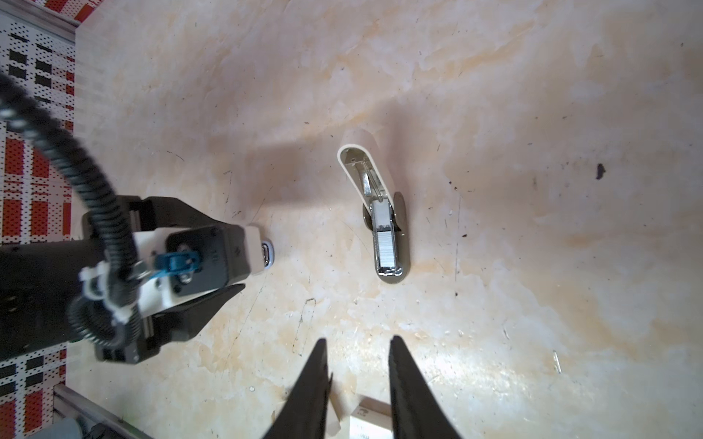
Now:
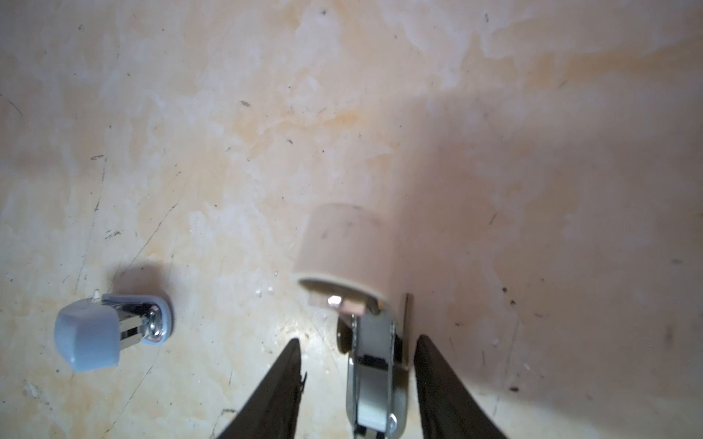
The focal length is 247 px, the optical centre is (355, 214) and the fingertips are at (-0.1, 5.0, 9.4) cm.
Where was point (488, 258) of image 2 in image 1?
[439, 168]
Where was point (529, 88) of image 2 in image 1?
[445, 80]
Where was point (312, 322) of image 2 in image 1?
[352, 231]
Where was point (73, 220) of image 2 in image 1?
[213, 211]
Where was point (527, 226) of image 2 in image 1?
[456, 146]
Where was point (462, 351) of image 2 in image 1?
[434, 222]
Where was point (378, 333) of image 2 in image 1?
[383, 211]
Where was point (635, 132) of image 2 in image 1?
[497, 88]
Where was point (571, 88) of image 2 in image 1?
[465, 75]
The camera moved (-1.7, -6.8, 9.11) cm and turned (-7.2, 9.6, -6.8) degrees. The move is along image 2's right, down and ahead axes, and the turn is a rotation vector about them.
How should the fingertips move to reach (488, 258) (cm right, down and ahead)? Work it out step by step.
Same point in image 1: (439, 168)
Lens distortion: small
With the camera's turn undone = (439, 168) rotated by (7.2, -9.6, 6.8) degrees = (403, 146)
Parallax in y = 146 - 258 = -112 px
Pixels from centre = 146 - 214 = -68 px
Depth = (focal length * move down - pixels from centre * move ahead) / parallax = (247 * (-6.8) - (-68) * 9.11) / (-112) = (-1679.6 - (-619.48)) / (-112) = -1060.12 / (-112) = 9.5 cm
Right of the camera = (x - centre x) * depth / focal length = (488 - 355) * 9.5 / 247 = 5.1 cm
Down from the camera = (y - centre y) * depth / focal length = (258 - 214) * 9.5 / 247 = 1.7 cm
Offset = (right, down, depth) - fingertips = (5.1, 1.7, 9.5) - (-0.1, 5.0, 9.4) = (5.2, -3.3, 0.1) cm
Would the fingertips close on that exact spot? no
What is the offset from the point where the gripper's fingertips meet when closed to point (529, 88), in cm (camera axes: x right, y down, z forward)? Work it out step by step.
Same point in image 1: (445, 80)
Lens distortion: small
With the camera's turn undone = (445, 80) rotated by (7.2, -9.6, 6.8) degrees = (423, 55)
Parallax in x = 423 - 529 = -106 px
Pixels from centre = 423 - 355 = 68 px
Depth = (focal length * move right - pixels from centre * move ahead) / parallax = (247 * (-1.7) - 68 * 9.11) / (-106) = (-419.9 - 619.48) / (-106) = -1039.38 / (-106) = 9.8 cm
Right of the camera ~ 6.9 cm
Down from the camera ~ -4.7 cm
Offset = (right, down, depth) - fingertips = (6.9, -4.7, 9.8) - (-0.1, 5.0, 9.4) = (7.0, -9.7, 0.4) cm
Would the fingertips close on that exact spot? no
